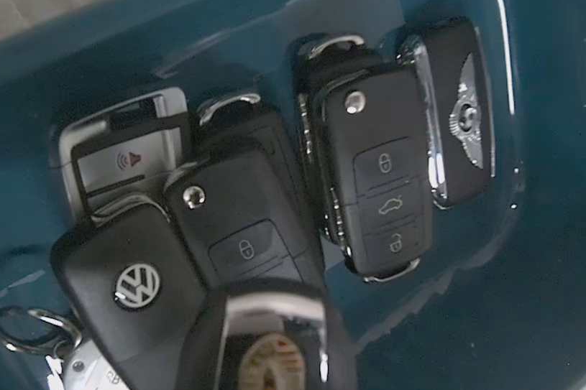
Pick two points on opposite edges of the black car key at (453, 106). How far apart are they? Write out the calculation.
True size ≈ 6.2 cm
Edges: (435, 26), (474, 197)
Size in pixels = √((474 - 435)² + (197 - 26)²) = 175 px
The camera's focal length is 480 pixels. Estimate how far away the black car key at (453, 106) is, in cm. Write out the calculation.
Distance = focal length · true size / size in pixels = 480 · 6.2 / 175 = 17.0 cm
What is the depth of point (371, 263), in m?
0.15
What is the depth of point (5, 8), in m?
0.13
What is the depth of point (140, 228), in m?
0.13
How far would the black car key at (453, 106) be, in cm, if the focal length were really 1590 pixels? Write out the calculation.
Distance = focal length · true size / size in pixels = 1590 · 6.2 / 175 = 56.3 cm
